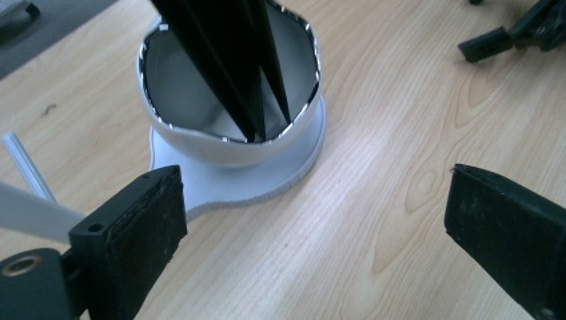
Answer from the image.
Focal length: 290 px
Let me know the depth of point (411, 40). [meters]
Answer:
0.316
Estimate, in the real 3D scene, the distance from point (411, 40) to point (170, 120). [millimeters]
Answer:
269
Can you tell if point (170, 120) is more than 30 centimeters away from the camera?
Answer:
No.
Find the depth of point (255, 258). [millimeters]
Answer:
224
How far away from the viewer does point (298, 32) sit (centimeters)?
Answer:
22.0
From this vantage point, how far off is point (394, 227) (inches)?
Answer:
8.8
